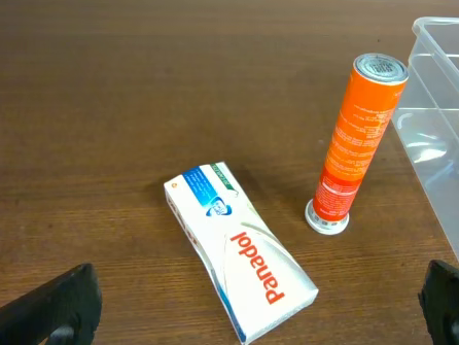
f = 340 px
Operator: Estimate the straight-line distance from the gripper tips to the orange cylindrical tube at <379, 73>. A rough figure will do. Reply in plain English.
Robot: Measured from the fingertips, the orange cylindrical tube at <379, 73> is 116 millimeters away.
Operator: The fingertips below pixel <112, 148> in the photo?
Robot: Yes.
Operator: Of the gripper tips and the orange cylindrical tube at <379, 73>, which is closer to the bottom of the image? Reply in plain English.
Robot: The gripper tips are nearer the bottom of the image than the orange cylindrical tube at <379, 73>.
